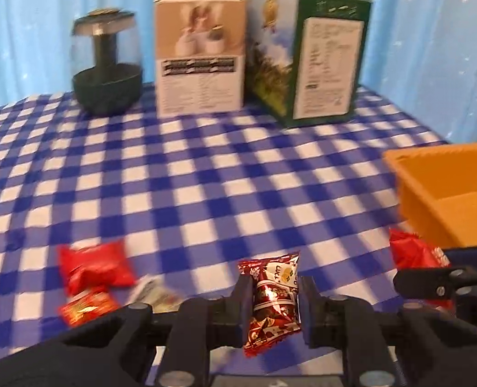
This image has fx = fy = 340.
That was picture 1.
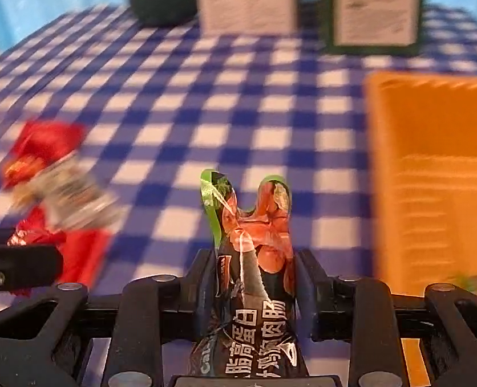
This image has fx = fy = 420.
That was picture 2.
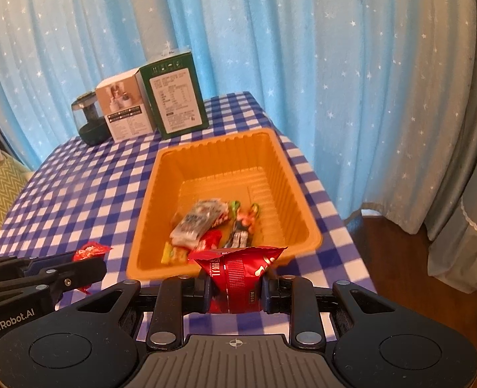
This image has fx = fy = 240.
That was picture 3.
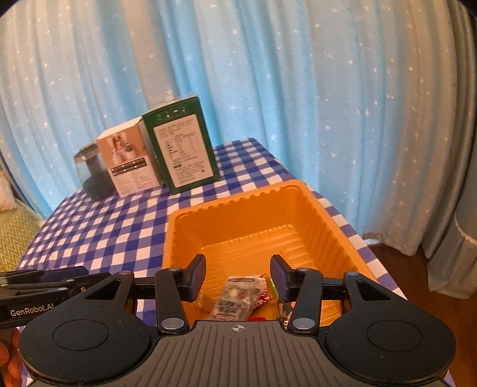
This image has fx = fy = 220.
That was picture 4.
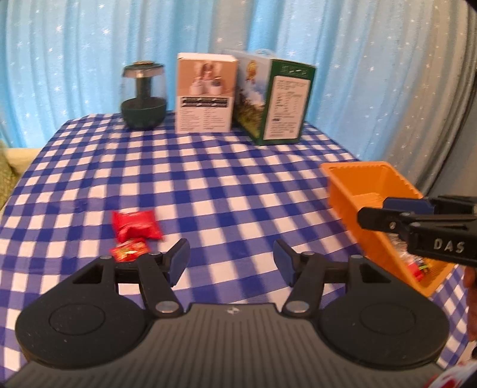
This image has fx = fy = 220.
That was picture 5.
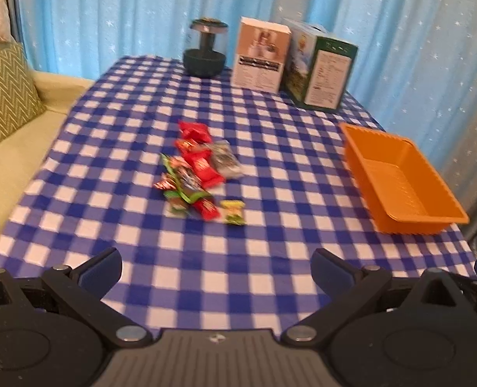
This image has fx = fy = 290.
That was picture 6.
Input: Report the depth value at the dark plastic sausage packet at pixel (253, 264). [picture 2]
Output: 13.3 cm
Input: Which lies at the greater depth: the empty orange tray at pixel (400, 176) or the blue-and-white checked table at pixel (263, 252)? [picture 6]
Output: the empty orange tray
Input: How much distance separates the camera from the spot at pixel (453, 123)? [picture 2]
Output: 31.7 cm
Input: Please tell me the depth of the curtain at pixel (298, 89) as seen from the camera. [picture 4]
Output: 66.4 cm
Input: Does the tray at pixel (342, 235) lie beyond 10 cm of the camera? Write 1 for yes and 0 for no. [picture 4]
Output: 1
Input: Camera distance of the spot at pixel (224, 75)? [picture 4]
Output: 63.2 cm
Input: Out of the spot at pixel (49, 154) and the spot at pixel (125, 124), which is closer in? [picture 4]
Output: the spot at pixel (125, 124)
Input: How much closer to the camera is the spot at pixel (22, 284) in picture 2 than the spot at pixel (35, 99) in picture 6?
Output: 87.5 cm
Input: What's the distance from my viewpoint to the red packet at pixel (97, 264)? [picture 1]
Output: 25.8 cm
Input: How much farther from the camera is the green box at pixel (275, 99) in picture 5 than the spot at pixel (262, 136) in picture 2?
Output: 7.0 cm
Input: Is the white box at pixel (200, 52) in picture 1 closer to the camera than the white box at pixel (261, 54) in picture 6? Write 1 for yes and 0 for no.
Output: 1
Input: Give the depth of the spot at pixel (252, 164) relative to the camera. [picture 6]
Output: 51.3 cm
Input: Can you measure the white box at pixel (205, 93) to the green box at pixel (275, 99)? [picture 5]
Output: 16.0 cm
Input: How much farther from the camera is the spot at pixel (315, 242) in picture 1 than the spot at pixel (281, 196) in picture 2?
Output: 16.5 cm
